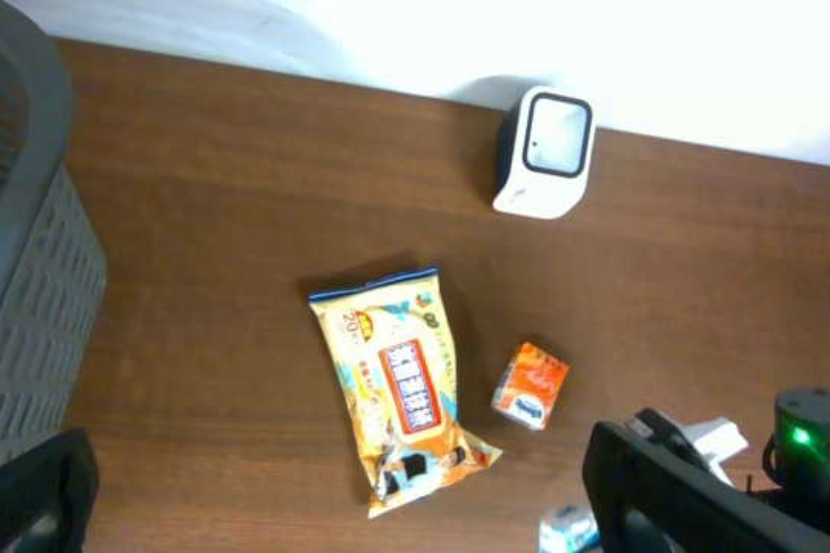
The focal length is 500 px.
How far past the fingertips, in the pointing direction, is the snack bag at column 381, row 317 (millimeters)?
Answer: 361 mm.
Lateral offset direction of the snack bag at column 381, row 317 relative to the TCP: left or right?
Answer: Right.
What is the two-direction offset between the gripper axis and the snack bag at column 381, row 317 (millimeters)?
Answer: Right by 36 mm, down by 183 mm.
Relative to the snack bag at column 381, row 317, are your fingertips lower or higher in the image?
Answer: Lower.
